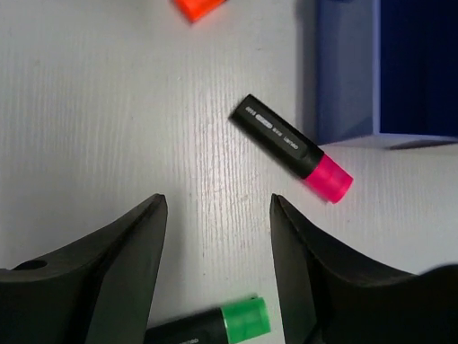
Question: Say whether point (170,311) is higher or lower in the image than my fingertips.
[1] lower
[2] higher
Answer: [1]

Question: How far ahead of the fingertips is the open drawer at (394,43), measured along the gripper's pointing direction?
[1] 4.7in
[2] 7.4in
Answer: [2]

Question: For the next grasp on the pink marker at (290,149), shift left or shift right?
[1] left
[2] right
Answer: [2]

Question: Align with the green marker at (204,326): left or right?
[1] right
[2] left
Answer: [2]

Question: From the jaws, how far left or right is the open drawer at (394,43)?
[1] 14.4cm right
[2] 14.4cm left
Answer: [1]

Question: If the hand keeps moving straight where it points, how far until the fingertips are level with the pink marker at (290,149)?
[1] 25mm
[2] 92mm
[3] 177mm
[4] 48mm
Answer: [2]

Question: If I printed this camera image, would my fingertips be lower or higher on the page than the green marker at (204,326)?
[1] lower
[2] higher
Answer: [2]

